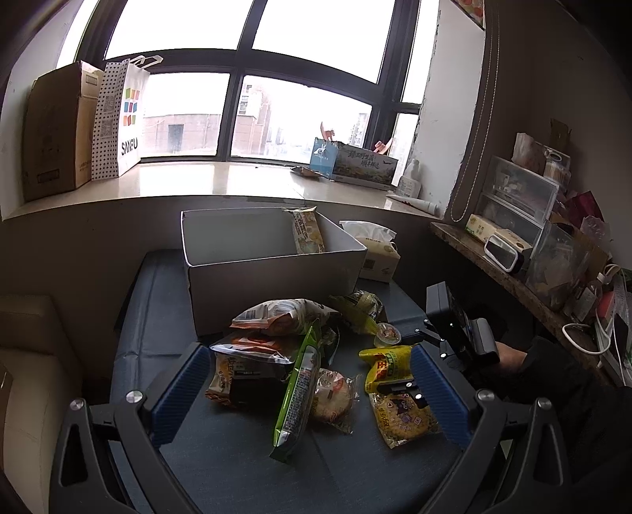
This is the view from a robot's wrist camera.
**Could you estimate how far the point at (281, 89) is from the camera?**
It's about 32.9 in away.

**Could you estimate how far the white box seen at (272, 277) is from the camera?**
It's about 13.2 in away.

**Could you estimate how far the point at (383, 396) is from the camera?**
It's about 11.3 in away.

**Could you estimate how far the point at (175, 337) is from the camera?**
It's about 12.1 in away.

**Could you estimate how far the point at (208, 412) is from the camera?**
It's about 9.0 in away.

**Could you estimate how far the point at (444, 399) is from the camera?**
It's about 2.9 in away.

